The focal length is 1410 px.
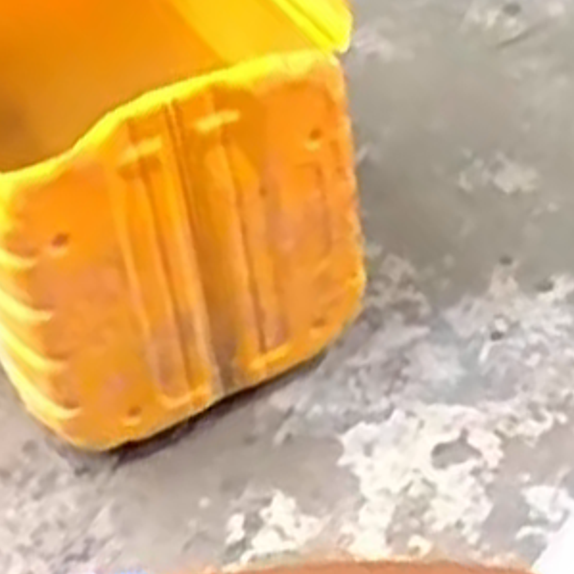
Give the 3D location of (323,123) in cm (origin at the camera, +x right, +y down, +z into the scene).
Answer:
(2.1, -9.4, 81.3)

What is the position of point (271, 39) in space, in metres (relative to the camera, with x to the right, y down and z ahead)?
(-0.012, -0.183, 1.035)

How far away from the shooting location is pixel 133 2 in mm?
1073

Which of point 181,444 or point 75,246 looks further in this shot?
point 181,444

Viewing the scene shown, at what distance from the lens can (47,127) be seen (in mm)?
1054

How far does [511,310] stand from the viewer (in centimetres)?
99.2

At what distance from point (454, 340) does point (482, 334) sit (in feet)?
0.067

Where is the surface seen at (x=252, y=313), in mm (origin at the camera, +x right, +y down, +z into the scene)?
(-21, 16, 884)

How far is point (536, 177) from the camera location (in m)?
1.090

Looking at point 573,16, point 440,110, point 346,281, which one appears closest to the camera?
point 346,281

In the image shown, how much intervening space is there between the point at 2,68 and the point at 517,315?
42.6 centimetres

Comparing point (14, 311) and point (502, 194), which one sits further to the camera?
point (502, 194)

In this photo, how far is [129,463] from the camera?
91.0cm

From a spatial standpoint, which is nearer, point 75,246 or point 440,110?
point 75,246

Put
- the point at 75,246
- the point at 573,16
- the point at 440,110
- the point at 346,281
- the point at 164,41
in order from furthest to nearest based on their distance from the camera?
1. the point at 573,16
2. the point at 440,110
3. the point at 164,41
4. the point at 346,281
5. the point at 75,246

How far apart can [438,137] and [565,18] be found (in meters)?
0.236

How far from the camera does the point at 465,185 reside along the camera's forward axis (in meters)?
1.109

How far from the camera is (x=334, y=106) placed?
31.97 inches

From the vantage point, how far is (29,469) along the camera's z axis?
0.918 metres

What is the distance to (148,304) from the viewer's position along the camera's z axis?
836 millimetres

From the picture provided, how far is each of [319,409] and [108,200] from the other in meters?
0.230

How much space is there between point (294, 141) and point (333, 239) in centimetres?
8.8

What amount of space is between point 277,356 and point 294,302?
0.150 ft
